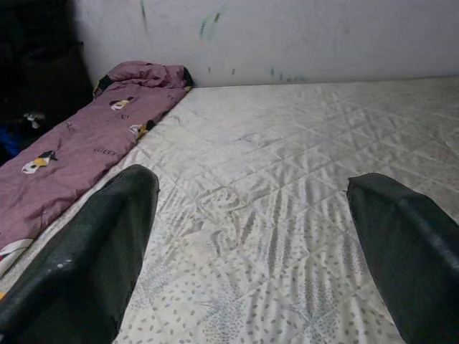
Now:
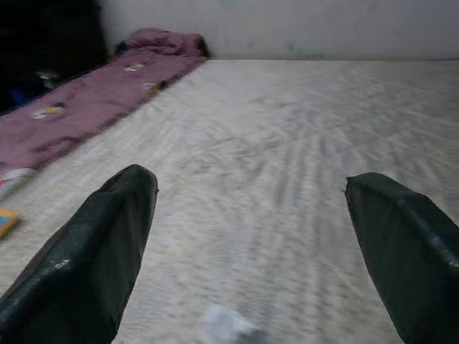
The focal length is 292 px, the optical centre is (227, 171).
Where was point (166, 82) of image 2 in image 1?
[153, 121]
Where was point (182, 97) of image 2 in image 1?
[170, 137]
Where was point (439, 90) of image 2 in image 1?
[417, 116]
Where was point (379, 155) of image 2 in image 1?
hidden
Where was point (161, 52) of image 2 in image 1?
[145, 85]
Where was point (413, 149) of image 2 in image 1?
hidden
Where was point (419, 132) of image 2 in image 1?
[399, 169]
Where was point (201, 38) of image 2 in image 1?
[184, 68]
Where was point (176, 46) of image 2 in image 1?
[160, 78]
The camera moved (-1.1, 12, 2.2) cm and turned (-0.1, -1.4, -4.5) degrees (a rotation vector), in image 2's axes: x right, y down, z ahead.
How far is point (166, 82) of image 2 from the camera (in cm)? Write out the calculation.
Same point in image 1: (153, 121)
Lens distortion: small
Corrected for the turn = (153, 121) rotated by (0.1, 1.4, 4.5) degrees = (165, 115)
Parallax in y = 115 - 82 = 33 px
Pixels from centre = 115 - 171 = -56 px
Depth = (focal length × move down - pixels from centre × move ahead) / parallax = (292 × 12 - (-56) × 2.2) / 33 = (3504 - (-123.2)) / 33 = 3627.2 / 33 = 109.9 cm
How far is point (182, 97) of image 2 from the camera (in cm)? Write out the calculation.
Same point in image 1: (170, 137)
Lens distortion: small
Corrected for the turn = (170, 137) rotated by (0.1, 1.4, 4.5) degrees = (180, 133)
Parallax in y = 133 - 97 = 36 px
Pixels from centre = 133 - 171 = -38 px
Depth = (focal length × move down - pixels from centre × move ahead) / parallax = (292 × 12 - (-38) × 2.2) / 36 = (3504 - (-83.6)) / 36 = 3587.6 / 36 = 99.7 cm
